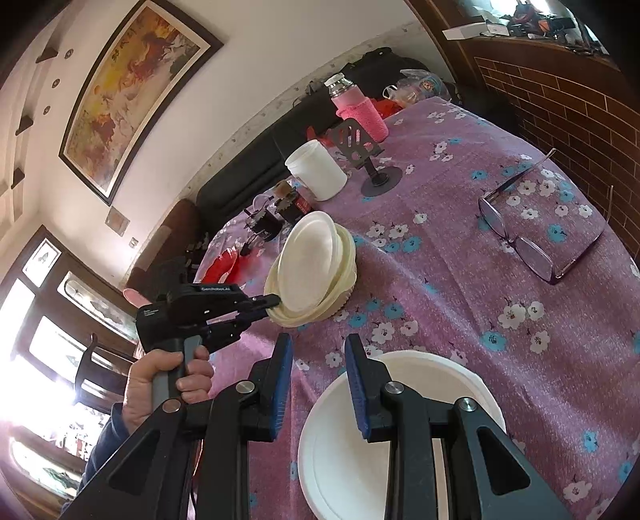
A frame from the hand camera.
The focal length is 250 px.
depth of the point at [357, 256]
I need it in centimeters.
The depth is 32.4cm.
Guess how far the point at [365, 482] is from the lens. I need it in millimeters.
Its depth is about 152mm.
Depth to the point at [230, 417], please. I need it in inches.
2.6in from the camera.
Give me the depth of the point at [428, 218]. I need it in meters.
Roughly 0.289m.
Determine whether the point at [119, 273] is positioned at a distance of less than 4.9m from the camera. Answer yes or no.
yes
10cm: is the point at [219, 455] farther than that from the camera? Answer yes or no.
no
